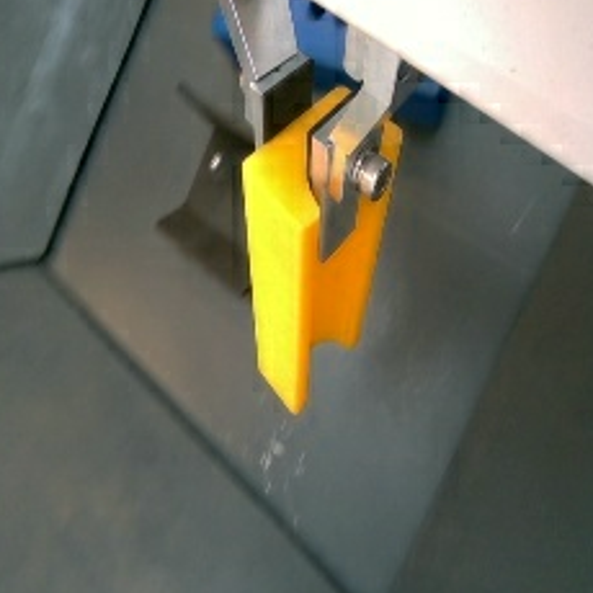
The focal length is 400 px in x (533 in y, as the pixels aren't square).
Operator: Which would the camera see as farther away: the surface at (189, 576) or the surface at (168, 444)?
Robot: From the camera's viewpoint, the farther of the surface at (189, 576) and the surface at (168, 444) is the surface at (168, 444).
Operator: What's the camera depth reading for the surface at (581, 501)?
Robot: The surface at (581, 501) sits 235 mm from the camera.
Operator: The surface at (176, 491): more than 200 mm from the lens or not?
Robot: Yep.
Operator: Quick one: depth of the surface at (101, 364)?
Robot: Measured from the camera, the surface at (101, 364) is 437 mm away.
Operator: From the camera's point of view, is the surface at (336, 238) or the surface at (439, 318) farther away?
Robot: Looking at the surface at (439, 318) and the surface at (336, 238), the one further back is the surface at (439, 318).
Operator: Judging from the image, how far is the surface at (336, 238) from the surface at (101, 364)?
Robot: From the surface at (336, 238) to the surface at (101, 364) it is 386 mm.
